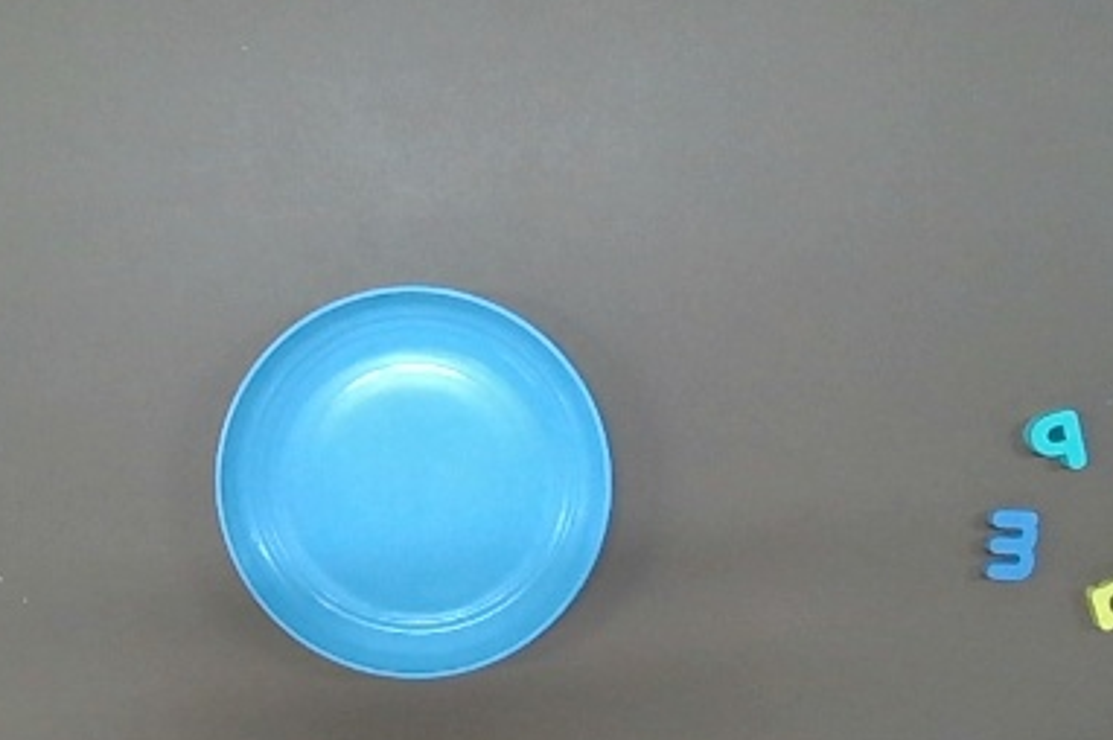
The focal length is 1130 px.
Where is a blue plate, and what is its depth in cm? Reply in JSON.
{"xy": [415, 467], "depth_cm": 57.5}
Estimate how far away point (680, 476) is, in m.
0.58
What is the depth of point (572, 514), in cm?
56.9
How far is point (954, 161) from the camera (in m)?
0.56
